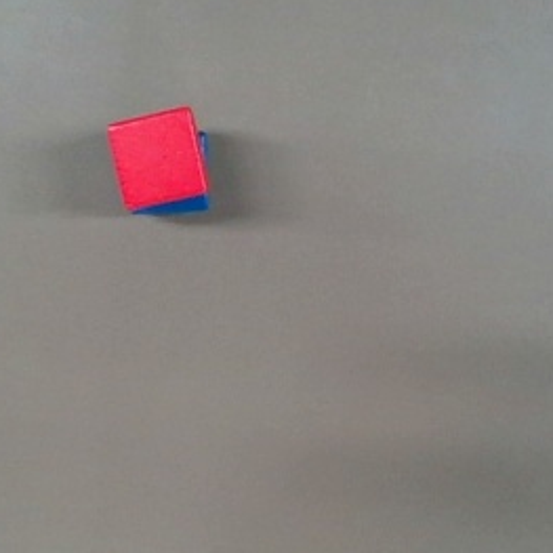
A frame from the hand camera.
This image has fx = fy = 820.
Question: which way should the red block near x=158, y=152 move sideways to be horizontally centered in the image? one word please.
Answer: right

Question: Is the red block near x=158, y=152 narrow enough for gripper fingers that max out at 0.094 metres? (yes/no)
Answer: yes

